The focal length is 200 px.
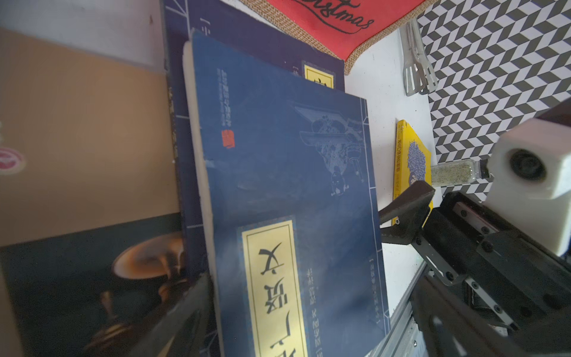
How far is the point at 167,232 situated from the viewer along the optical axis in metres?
0.099

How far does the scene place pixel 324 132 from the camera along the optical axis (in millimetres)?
144

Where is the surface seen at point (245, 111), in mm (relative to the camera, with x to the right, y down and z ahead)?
(-26, -37, 108)

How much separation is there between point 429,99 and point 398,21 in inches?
20.06

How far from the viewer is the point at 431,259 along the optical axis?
0.189 metres

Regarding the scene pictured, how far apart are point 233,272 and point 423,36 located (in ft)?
2.525

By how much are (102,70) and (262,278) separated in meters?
0.118

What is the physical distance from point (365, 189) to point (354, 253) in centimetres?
5.0

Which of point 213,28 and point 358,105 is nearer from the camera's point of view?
point 213,28

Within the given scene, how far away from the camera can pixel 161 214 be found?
0.098 m

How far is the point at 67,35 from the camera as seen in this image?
0.330ft

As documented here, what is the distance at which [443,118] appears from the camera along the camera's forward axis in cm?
59.0

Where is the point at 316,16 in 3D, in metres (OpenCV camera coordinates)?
(0.021, -0.151, 0.191)

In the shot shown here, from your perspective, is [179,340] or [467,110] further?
[467,110]

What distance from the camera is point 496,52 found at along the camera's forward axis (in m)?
0.487

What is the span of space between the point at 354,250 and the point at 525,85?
2.127ft

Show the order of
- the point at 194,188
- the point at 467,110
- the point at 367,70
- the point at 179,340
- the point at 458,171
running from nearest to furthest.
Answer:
the point at 179,340 → the point at 194,188 → the point at 367,70 → the point at 458,171 → the point at 467,110

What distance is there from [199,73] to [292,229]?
0.089 meters

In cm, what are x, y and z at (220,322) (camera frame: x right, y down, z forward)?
(-3.4, 5.9, 9.1)

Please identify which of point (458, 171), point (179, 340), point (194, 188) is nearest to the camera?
point (179, 340)

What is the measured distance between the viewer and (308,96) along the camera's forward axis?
137 millimetres

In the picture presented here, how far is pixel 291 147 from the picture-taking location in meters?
0.125

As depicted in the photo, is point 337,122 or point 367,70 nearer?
point 337,122
